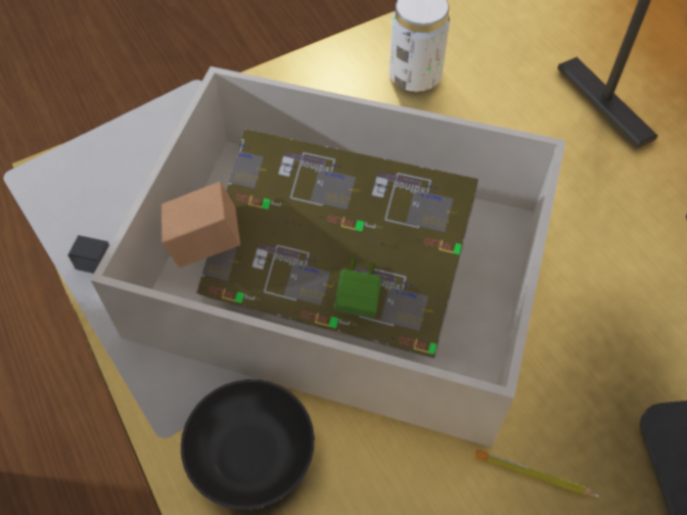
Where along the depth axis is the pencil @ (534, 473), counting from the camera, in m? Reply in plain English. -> Along the camera's viewing axis, the pencil @ (534, 473) is 0.738 metres out.
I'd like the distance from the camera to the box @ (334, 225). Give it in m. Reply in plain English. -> The distance from the camera to the box @ (334, 225) is 0.781 metres.
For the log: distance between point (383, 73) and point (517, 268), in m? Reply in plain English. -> Between point (383, 73) and point (517, 268), the distance is 0.343 metres.
